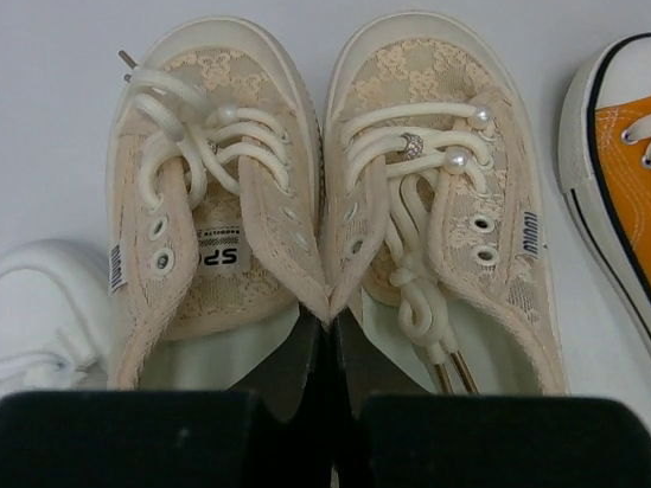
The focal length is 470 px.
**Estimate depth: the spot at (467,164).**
approximately 175 millimetres

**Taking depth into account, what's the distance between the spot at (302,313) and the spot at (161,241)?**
approximately 55 millimetres

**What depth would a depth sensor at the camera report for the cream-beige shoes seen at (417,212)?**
approximately 180 millimetres

